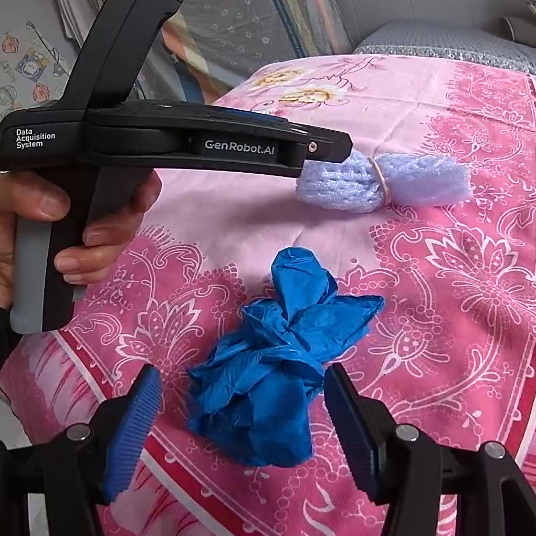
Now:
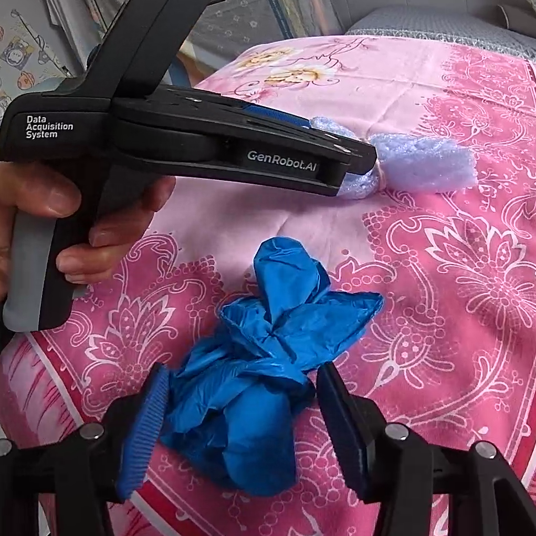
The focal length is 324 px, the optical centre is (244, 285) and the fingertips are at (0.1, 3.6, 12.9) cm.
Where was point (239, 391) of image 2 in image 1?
[261, 376]
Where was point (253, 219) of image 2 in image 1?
[271, 232]
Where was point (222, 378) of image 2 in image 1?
[247, 363]
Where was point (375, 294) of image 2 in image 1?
[377, 297]
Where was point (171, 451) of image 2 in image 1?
[196, 435]
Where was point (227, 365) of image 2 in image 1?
[250, 353]
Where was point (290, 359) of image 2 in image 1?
[305, 350]
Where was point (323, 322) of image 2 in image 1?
[332, 320]
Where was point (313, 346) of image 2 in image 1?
[324, 339]
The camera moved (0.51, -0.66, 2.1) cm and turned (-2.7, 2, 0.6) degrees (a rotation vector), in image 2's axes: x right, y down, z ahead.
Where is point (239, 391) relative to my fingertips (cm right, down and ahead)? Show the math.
In image 1: (261, 376)
Lens distortion: small
Corrected for the turn = (261, 376) rotated by (2.7, -2, -0.6) degrees = (250, 360)
Shift in y = 360 - 391 = -31 px
Pixels from centre = 360 - 285 = 75 px
Depth = (focal length * move down - pixels from centre * move ahead) / shift = (324 * (-0.66) - 75 * 2.1) / (-31) = (-213.84 - 157.5) / (-31) = -371.34 / (-31) = 12.0 cm
Right of the camera ~ -0.2 cm
Down from the camera ~ 4.1 cm
Offset = (right, down, depth) - fingertips = (-0.2, 4.1, 12.0) - (0.1, 3.6, 12.9) = (-0.3, 0.5, -0.9) cm
Would closing now pinch that exact spot? yes
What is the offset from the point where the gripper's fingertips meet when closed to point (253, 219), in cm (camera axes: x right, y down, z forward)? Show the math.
In image 1: (271, 232)
Lens distortion: small
Corrected for the turn = (271, 232) rotated by (2.7, -2, -0.6) degrees = (259, 216)
Shift in x = 259 - 253 = 6 px, too small to triangulate
Estimated depth ~ 20.5 cm
Right of the camera = (x - centre x) * depth / focal length = (253 - 244) * 20.5 / 324 = 0.6 cm
Down from the camera = (y - centre y) * depth / focal length = (219 - 285) * 20.5 / 324 = -4.2 cm
Offset = (right, down, depth) - fingertips = (0.6, -4.2, 20.5) - (0.1, 3.6, 12.9) = (0.5, -7.8, 7.6) cm
Would closing now pinch that exact spot? no
